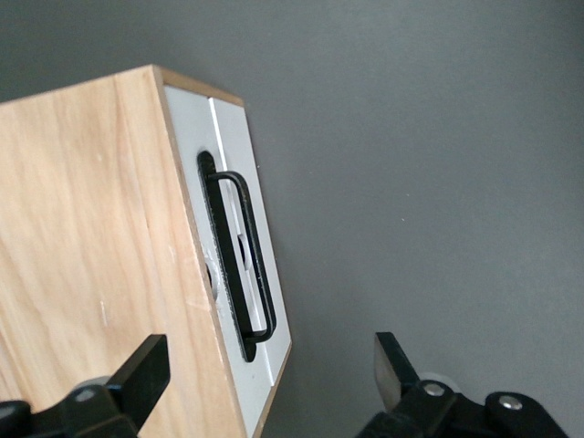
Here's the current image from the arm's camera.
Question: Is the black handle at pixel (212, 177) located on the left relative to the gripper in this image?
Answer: yes

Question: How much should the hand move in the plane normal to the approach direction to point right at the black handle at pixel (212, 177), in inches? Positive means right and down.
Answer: (-2.5, -3.5)

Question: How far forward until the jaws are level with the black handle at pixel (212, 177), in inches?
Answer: 6.0

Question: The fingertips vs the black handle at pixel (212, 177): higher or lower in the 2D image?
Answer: lower

